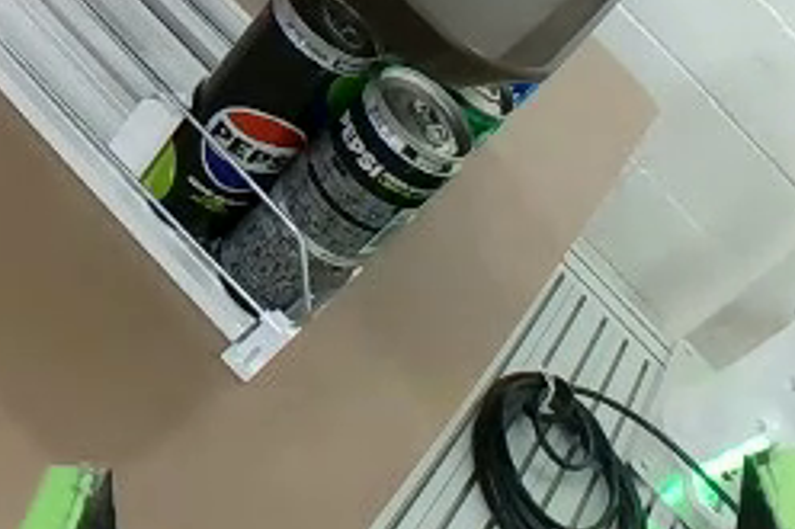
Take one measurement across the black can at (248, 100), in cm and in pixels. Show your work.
True span ≈ 5.2 cm
Edge pixels: (216, 70), (300, 148)
Span in pixels = sqrt((300 - 216)^2 + (148 - 70)^2) = 115 px
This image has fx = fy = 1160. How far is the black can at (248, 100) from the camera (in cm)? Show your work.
Distance from the camera = focal length * true span / span in pixels = 1160 * 5.2 / 115 = 52.5 cm
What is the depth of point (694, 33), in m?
1.920
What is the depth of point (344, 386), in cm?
58.2
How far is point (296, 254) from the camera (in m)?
0.524
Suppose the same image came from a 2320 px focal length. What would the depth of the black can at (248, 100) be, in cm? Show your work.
Distance from the camera = focal length * true span / span in pixels = 2320 * 5.2 / 115 = 104.9 cm
